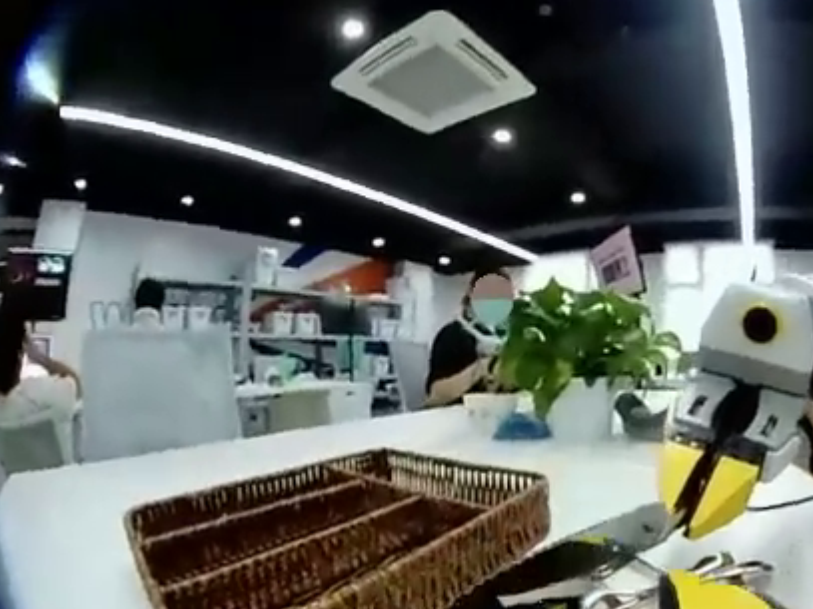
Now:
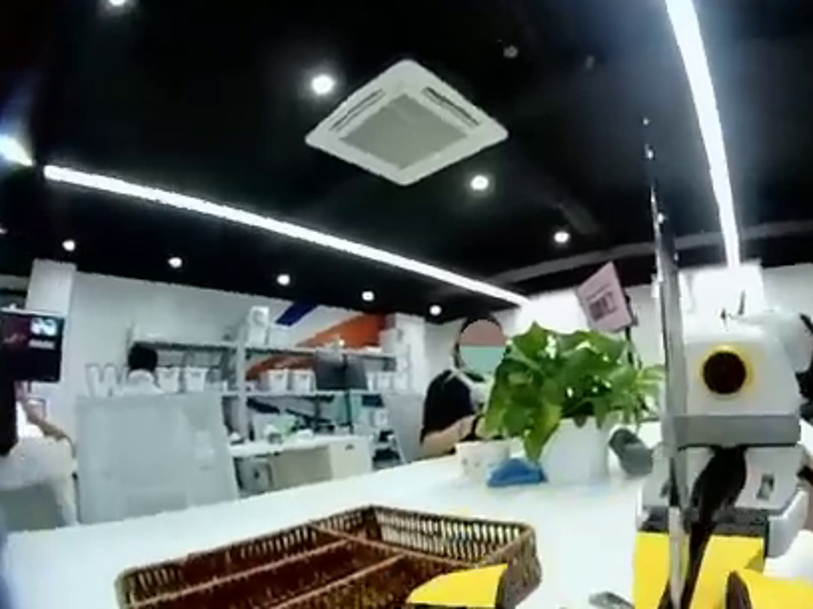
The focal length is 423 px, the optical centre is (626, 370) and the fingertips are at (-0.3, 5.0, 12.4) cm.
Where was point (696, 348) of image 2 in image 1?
[737, 298]
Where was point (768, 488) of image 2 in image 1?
[771, 427]
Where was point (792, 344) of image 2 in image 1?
out of view
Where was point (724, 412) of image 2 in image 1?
[754, 356]
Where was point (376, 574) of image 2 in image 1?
[390, 514]
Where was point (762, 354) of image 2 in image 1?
[792, 314]
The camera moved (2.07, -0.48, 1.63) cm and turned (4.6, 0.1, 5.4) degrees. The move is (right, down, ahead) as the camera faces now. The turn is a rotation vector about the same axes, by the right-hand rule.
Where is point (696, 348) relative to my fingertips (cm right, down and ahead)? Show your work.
Same point in image 1: (737, 298)
Lens distortion: small
With the camera's turn undone = (737, 298) rotated by (-4.6, -0.1, -5.4) degrees = (729, 323)
Shift in x = 729 - 696 = 33 px
Pixels from centre = 729 - 626 = 103 px
Depth = (focal length * move right - pixels from centre * move ahead) / shift = (423 * 2.07 - 103 * 1.63) / 33 = (875.61 - 167.89) / 33 = 707.72 / 33 = 21.4 cm
Right of the camera = (x - centre x) * depth / focal length = (696 - 626) * 21.4 / 423 = 3.5 cm
Down from the camera = (y - centre y) * depth / focal length = (348 - 370) * 21.4 / 423 = -1.1 cm
From the fingertips = (right, down, depth) - fingertips = (3.5, -1.1, 21.4) - (-0.3, 5.0, 12.4) = (3.8, -6.1, 9.0) cm
Would closing now pinch that exact spot? no
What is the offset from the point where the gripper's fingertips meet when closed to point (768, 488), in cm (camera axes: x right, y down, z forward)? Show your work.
Same point in image 1: (771, 427)
Lens distortion: too large to triangulate
Estimated depth ~ 17.1 cm
Right of the camera ~ 6.1 cm
Down from the camera ~ 5.1 cm
From the fingertips = (right, down, depth) - fingertips = (6.1, 5.1, 17.1) - (-0.3, 5.0, 12.4) = (6.4, 0.1, 4.7) cm
Would closing now pinch that exact spot? no
